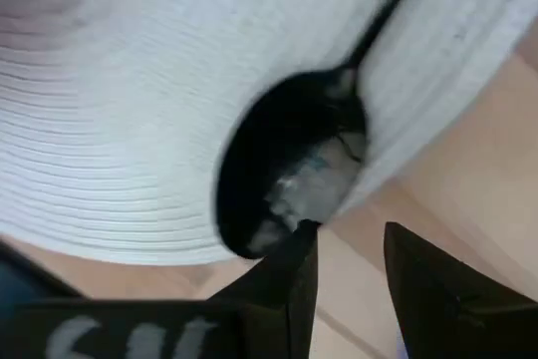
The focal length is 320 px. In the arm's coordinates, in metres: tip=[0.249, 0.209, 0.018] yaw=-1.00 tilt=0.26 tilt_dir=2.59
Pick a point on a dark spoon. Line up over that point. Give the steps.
Dark spoon: pixel (295, 153)
Where the gripper would land: (358, 196)
Error right in the picture: about -0.025 m
Error up in the picture: about 0.020 m
Picture right, in the arm's axes = (cos(yaw), sin(yaw)) = (cos(-1.00), sin(-1.00)) = (0.540, -0.841)
Picture up, in the arm's axes = (-sin(yaw), cos(yaw)) = (0.841, 0.540)
Move = error right * picture right + error up * picture up = -0.025 * (0.540, -0.841) + 0.020 * (0.841, 0.540) = (0.003, 0.032) m
Goal = tip + move = (0.249, 0.209) + (0.003, 0.032) = (0.252, 0.241) m
Length of the move = sqrt(0.003^2 + 0.032^2) = 0.032 m
Lined up to begin with (within 0.02 m)? 0.032 >= 0.02, so no
